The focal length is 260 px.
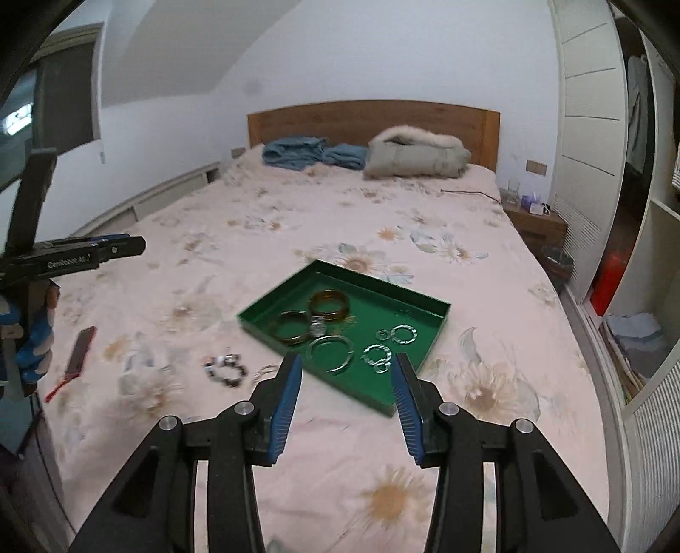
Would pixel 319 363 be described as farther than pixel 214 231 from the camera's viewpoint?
No

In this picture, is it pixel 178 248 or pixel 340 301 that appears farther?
pixel 178 248

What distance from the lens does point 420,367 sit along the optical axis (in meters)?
0.35

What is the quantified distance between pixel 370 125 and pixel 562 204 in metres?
1.41

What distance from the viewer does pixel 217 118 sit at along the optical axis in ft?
5.86

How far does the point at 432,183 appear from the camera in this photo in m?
1.17

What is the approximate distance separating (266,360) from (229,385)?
7.1 cm

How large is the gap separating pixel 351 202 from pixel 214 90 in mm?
1978

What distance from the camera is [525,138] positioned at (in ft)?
4.06

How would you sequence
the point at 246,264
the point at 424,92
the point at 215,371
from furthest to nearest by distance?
1. the point at 424,92
2. the point at 246,264
3. the point at 215,371

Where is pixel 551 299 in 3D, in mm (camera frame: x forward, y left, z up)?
(459, -461, -22)

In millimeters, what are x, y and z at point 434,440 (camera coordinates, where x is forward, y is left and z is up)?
(60, -24, -41)

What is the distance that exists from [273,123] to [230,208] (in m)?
1.13

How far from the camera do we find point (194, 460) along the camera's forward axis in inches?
2.19

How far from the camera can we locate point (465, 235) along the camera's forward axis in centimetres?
73.4

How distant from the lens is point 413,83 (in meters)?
1.28

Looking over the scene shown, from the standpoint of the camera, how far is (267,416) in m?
0.07
